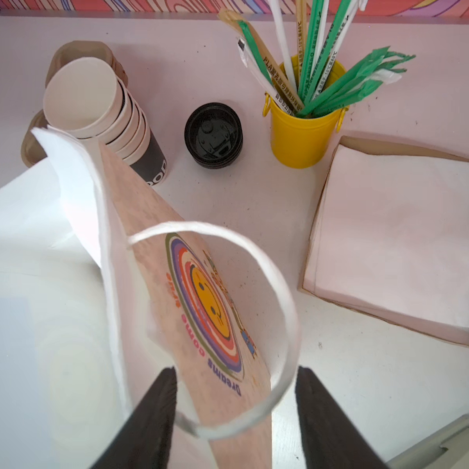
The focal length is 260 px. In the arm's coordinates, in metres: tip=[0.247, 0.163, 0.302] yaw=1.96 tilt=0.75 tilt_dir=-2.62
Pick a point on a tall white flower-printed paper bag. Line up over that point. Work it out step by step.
Tall white flower-printed paper bag: at (34, 264)
Where the gripper would land: (261, 333)
Error right in the image ≈ -0.166 m
Error up in the image ≈ 0.055 m
Image right, in the arm's axes = (cos(yaw), sin(yaw)) = (cos(1.96), sin(1.96)) = (-0.379, 0.925)
Image up, in the arm's axes = (-sin(yaw), cos(yaw)) = (-0.925, -0.379)
Move = error right * image right + error up * image up = -0.166 * (-0.379, 0.925) + 0.055 * (-0.925, -0.379) = (0.012, -0.174) m
Target = tip + move = (0.247, 0.163) + (0.012, -0.174) = (0.259, -0.011) m
Length of the move = sqrt(0.012^2 + (-0.174)^2) = 0.174 m
Lined up before the move (within 0.02 m)? 0.174 >= 0.02, so no
